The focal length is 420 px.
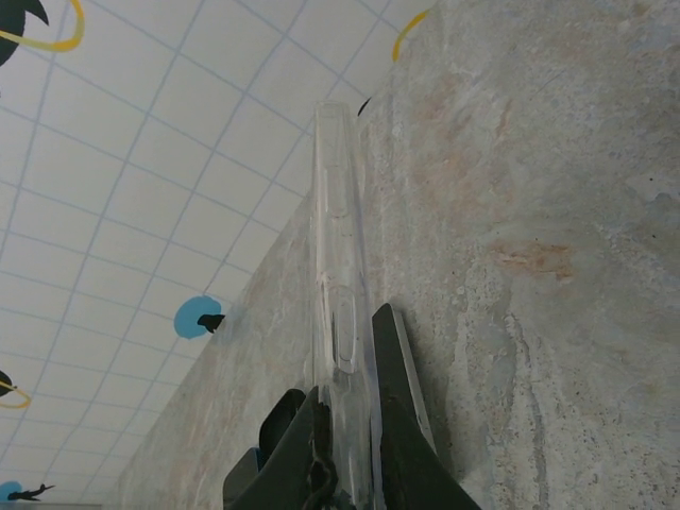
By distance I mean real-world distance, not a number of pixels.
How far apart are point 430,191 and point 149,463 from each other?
637mm

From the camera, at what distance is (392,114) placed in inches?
15.88

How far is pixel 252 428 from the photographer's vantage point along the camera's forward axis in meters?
0.418

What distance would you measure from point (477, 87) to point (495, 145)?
0.208 feet

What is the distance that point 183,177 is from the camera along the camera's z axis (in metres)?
0.486

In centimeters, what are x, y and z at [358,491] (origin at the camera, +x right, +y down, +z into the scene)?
(0.3, 4.1, 7.2)

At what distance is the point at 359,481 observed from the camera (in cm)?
7.3

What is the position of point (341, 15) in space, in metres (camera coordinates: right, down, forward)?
(-0.003, -0.246, 0.424)

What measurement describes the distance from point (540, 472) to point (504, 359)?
0.054 m

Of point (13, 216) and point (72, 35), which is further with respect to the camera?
point (13, 216)

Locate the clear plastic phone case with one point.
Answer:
(338, 244)

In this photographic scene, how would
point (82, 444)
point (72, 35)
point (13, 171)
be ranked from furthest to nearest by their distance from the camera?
point (82, 444)
point (13, 171)
point (72, 35)

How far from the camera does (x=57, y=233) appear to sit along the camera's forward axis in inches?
19.25

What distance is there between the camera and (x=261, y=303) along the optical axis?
0.508 m

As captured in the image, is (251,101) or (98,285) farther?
(98,285)

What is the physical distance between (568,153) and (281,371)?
31.1cm

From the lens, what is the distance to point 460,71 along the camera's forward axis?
336 mm

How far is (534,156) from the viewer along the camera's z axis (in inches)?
9.74
